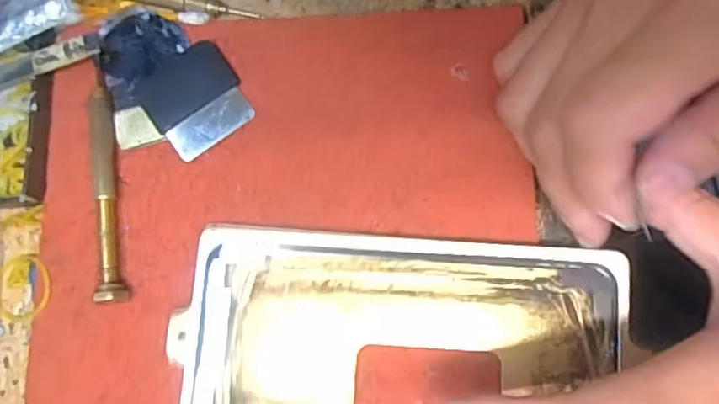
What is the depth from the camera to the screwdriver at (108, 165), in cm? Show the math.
Edge pixels: (96, 55), (103, 303)
True size across the view ≈ 10.1 cm
Apparent size = sqrt((103 - 96)^2 + (303 - 55)^2) = 248 px
Focal length ≈ 620 px
Depth = focal length * true size / apparent size = 620 * 10.1 / 248 = 25.2 cm
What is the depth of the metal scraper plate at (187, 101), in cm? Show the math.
Edge pixels: (154, 126), (234, 70)
True size across the view ≈ 4.0 cm
Apparent size = sqrt((234 - 154)^2 + (126 - 70)^2) = 98 px
Depth = focal length * true size / apparent size = 620 * 4.0 / 98 = 25.3 cm
